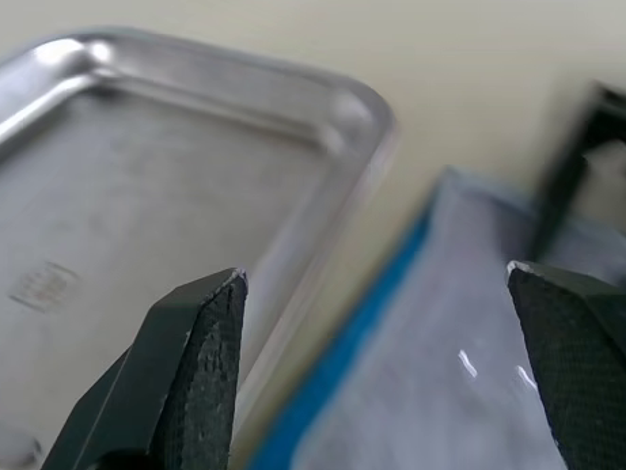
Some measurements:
Find the distance between the spot at column 255, row 448 and the camera. (Unit: mm) Digits only.
Answer:
157
Find the distance between the spot at column 367, row 268 and the camera. (Unit: mm) Digits only.
Answer:
209
Find the distance between the spot at column 575, row 432 and the camera. (Unit: mm) Digits only.
Answer:
76
Find the distance between the spot at column 573, row 413 and the camera. (Unit: mm) Digits only.
Answer:
77
Find the distance between the spot at column 391, row 432 and the camera. (Unit: mm) Digits only.
Answer:
154
